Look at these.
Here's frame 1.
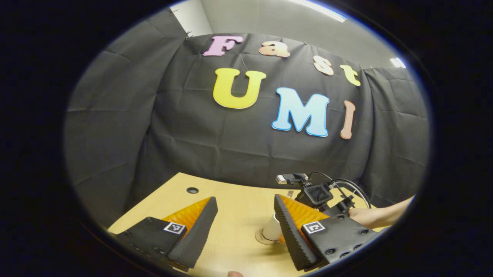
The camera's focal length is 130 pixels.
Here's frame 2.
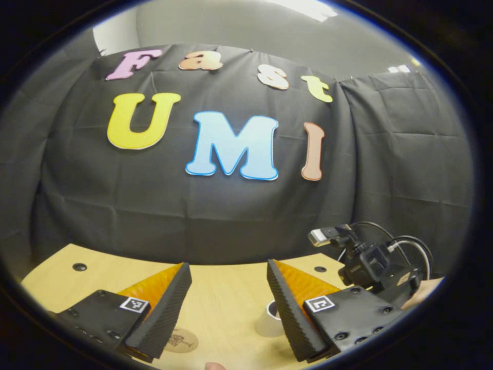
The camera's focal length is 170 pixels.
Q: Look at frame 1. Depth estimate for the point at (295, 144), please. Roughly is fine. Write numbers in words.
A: Thirty-one inches.
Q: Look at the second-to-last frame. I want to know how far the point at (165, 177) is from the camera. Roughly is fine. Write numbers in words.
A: Thirty-two inches.
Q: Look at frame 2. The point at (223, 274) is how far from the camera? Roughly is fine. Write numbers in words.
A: Twenty-one inches.
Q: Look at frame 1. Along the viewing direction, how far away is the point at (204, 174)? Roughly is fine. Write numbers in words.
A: Thirty-two inches.
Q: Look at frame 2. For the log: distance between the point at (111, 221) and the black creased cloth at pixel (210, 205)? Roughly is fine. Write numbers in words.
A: Nineteen inches.
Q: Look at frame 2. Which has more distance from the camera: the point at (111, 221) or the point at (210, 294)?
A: The point at (111, 221).
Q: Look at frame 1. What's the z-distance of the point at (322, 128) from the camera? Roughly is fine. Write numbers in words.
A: Thirty-one inches.
